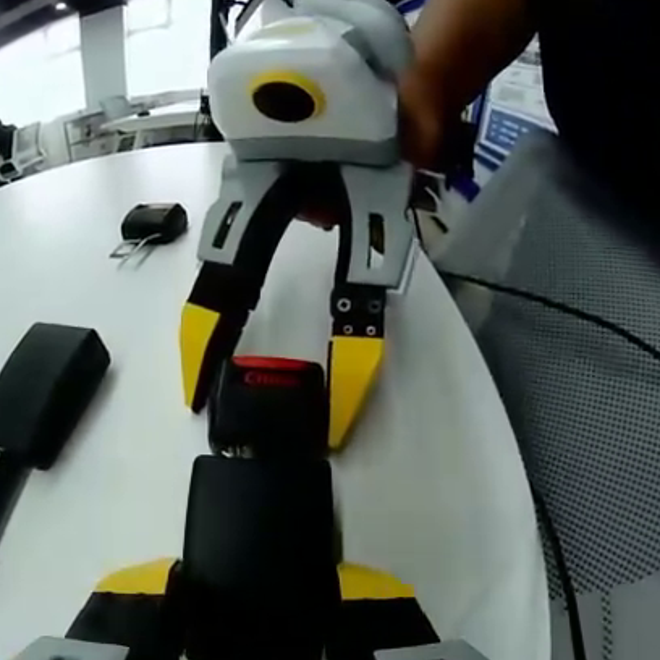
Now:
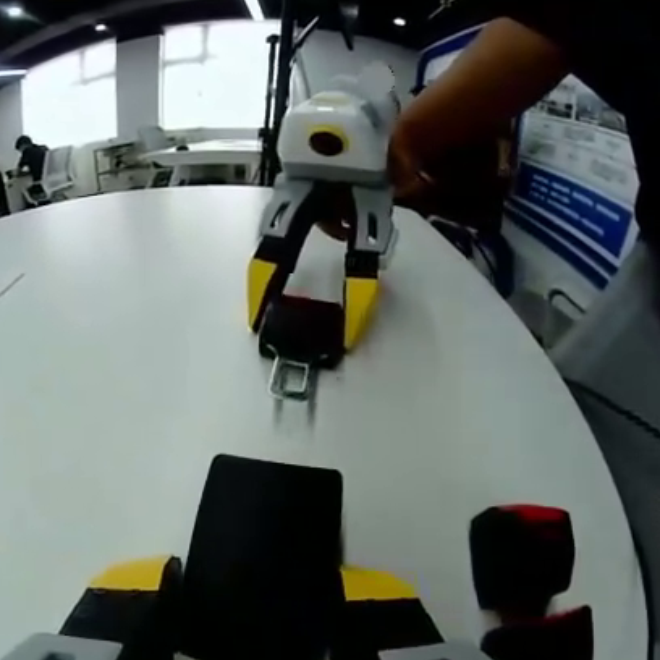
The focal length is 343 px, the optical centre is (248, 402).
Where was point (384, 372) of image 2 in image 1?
hidden
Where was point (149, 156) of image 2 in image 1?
[112, 124]
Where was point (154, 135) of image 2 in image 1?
[116, 104]
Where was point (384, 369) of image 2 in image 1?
hidden
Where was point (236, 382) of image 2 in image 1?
[89, 287]
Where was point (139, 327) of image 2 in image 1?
[41, 264]
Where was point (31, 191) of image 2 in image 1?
[2, 170]
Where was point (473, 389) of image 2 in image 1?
[300, 271]
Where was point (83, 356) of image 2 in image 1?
[1, 290]
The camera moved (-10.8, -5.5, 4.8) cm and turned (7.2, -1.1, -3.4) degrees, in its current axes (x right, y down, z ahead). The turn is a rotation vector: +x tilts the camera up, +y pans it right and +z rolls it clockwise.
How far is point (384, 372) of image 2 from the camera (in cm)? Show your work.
Same point in image 1: hidden, so can't triangulate
Depth: about 21.0 cm
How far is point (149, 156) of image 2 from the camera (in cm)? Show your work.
Same point in image 1: (112, 124)
Lens distortion: too large to triangulate
Depth: about 162.8 cm
